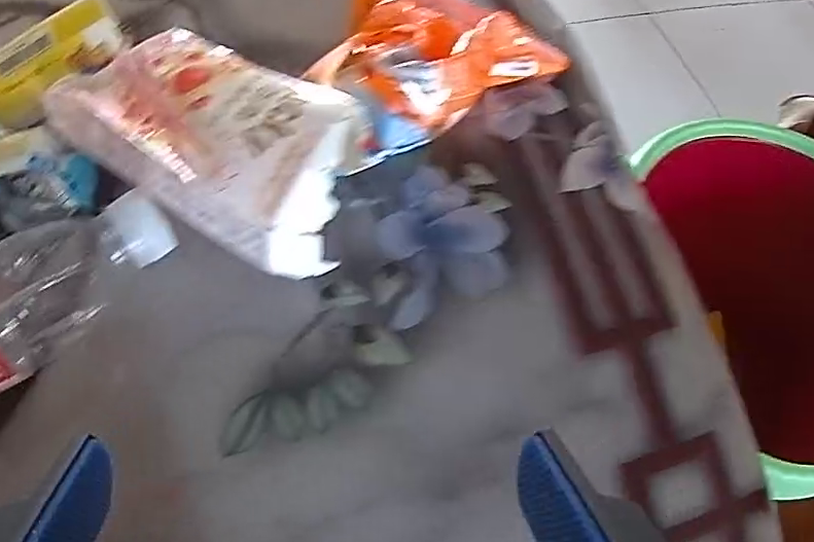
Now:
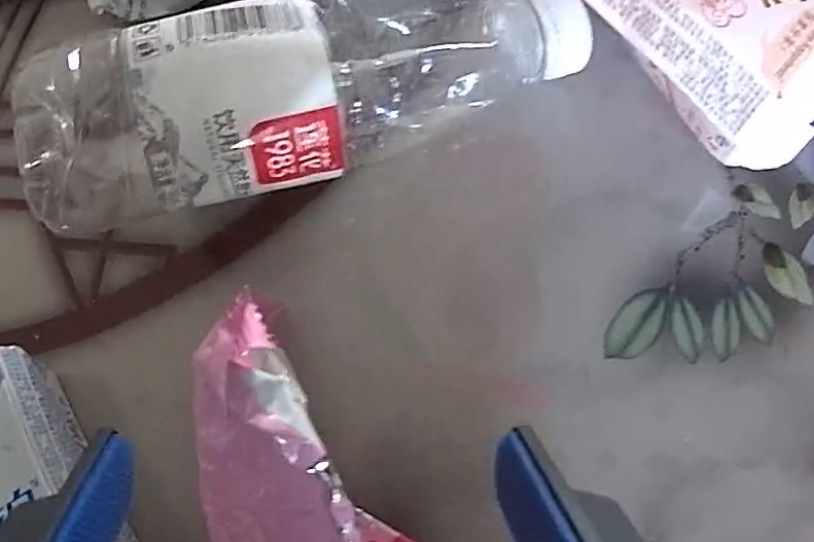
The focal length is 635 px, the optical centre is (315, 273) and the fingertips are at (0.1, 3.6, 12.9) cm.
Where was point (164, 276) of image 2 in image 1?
out of view
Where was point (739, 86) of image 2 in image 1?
[248, 230]
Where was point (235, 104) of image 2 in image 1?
out of view
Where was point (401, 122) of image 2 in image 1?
[47, 332]
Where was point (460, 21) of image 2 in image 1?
[62, 252]
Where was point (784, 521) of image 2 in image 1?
out of view
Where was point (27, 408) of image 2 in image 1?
out of view
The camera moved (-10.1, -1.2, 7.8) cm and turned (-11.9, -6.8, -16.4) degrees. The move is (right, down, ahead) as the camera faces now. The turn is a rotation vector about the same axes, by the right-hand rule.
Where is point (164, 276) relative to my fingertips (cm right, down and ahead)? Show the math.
Same point in image 1: out of view, so can't triangulate
Depth ≈ 20.1 cm
Right of the camera = (x - centre x) × depth / focal length = (164 - 315) × 20.1 / 635 = -4.8 cm
Down from the camera = (y - centre y) × depth / focal length = (276 - 273) × 20.1 / 635 = 0.1 cm
Offset = (right, down, depth) - fingertips = (-4.8, 0.1, 20.1) - (0.1, 3.6, 12.9) = (-4.9, -3.5, 7.2) cm
Between the fingers? no
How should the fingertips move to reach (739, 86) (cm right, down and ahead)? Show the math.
Same point in image 1: (248, 230)
Lens distortion: too large to triangulate
Depth ≈ 13.9 cm
Right of the camera ≈ 11.5 cm
Down from the camera ≈ -5.1 cm
Offset = (right, down, depth) - fingertips = (11.5, -5.1, 13.9) - (0.1, 3.6, 12.9) = (11.4, -8.7, 1.0) cm
Between the fingers? no
